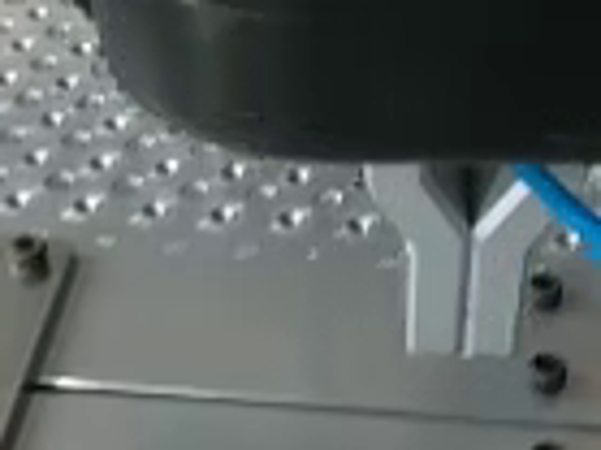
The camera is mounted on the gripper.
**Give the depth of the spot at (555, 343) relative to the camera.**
About 34.1 cm.

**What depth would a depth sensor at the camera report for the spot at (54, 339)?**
About 34.4 cm.

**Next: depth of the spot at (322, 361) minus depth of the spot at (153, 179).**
About -5.7 cm.

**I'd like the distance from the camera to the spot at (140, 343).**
About 34.2 cm.

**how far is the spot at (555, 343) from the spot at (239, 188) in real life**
About 10.6 cm.

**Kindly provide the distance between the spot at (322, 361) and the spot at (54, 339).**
About 7.0 cm.

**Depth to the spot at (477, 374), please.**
About 33.3 cm.

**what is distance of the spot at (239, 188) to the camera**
About 39.0 cm.

